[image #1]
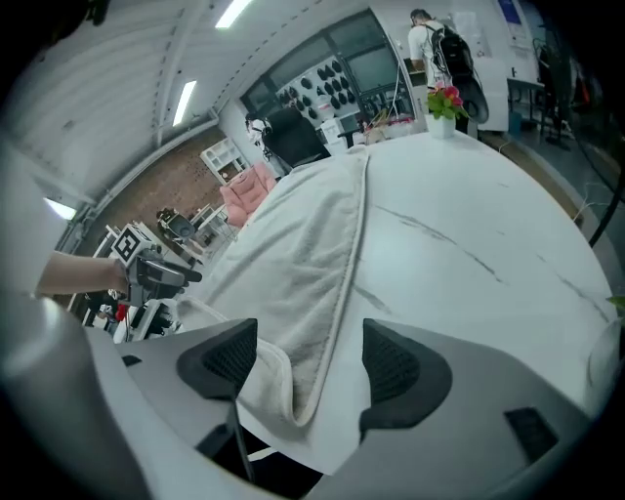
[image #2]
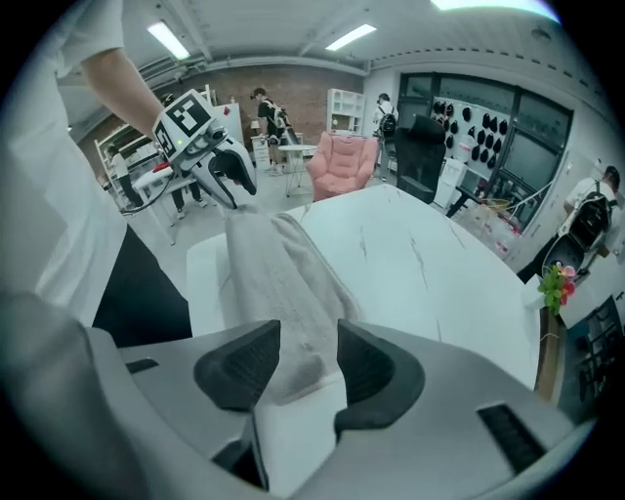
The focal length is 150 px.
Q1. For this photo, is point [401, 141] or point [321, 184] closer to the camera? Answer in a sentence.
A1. Comparing point [401, 141] with point [321, 184], the nearer to the camera is point [401, 141].

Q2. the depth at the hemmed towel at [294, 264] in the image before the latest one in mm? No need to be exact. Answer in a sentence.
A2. The z-distance from the camera to the hemmed towel at [294, 264] in the image before the latest one is 210 millimeters.

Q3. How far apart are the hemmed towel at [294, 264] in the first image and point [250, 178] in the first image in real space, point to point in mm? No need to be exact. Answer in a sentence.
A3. From the hemmed towel at [294, 264] in the first image to point [250, 178] in the first image it is 1839 millimeters.

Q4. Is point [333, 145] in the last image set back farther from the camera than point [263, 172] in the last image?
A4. No.

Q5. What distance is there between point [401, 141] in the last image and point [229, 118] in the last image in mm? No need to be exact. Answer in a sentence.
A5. The real-world distance between point [401, 141] in the last image and point [229, 118] in the last image is approximately 3244 millimeters.

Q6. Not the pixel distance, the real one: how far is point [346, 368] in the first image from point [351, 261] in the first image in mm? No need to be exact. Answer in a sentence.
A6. Point [346, 368] in the first image and point [351, 261] in the first image sit about 112 millimeters from each other.

